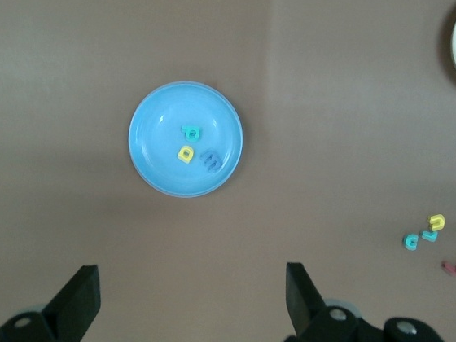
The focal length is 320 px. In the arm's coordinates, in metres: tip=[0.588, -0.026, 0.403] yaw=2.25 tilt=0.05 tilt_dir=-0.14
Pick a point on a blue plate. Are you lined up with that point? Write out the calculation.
Blue plate: at (183, 114)
Where the gripper would land: (216, 157)
Gap right in the picture ≈ -0.057 m
Gap up in the picture ≈ 0.077 m
Picture right, in the arm's axes = (cos(yaw), sin(yaw)) = (cos(2.25), sin(2.25)) = (-0.628, 0.778)
Picture up, in the arm's axes = (-sin(yaw), cos(yaw)) = (-0.778, -0.628)
Move = gap right * picture right + gap up * picture up = -0.057 * (-0.628, 0.778) + 0.077 * (-0.778, -0.628) = (-0.024, -0.093) m
Target = tip + move = (0.588, -0.026) + (-0.024, -0.093) = (0.564, -0.119) m
Distance to move = sqrt((-0.024)^2 + (-0.093)^2) = 0.096 m
Lined up (within 0.02 m)? 0.096 >= 0.02, so no
